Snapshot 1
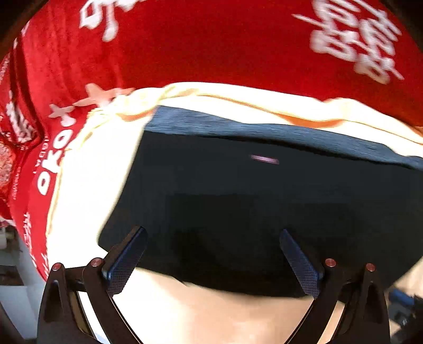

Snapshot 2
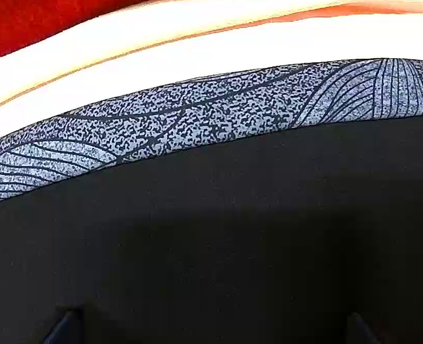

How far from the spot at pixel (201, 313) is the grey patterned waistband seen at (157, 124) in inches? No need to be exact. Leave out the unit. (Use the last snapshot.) 3
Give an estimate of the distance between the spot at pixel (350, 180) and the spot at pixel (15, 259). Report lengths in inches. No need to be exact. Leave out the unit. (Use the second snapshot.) 6
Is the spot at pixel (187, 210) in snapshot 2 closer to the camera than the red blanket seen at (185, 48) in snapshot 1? Yes.
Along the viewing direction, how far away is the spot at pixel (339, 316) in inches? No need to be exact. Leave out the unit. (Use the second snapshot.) 4
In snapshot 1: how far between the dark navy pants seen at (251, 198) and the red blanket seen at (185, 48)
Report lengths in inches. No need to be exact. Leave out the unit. 8
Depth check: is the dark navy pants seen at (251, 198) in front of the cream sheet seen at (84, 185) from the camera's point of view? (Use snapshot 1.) Yes.
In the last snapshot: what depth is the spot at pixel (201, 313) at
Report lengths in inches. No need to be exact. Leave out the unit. 4
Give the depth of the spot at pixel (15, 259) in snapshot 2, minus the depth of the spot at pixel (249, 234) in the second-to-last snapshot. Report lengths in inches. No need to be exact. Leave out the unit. -1
